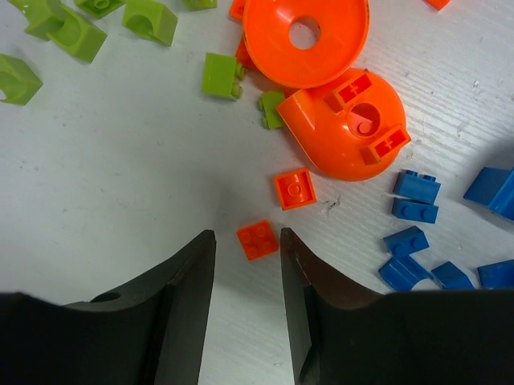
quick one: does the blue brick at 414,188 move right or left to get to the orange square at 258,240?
left
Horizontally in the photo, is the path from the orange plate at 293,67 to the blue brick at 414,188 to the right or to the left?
right
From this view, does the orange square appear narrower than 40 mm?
yes
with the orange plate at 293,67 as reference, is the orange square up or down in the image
down
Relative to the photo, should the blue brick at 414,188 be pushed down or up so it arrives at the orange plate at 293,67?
up
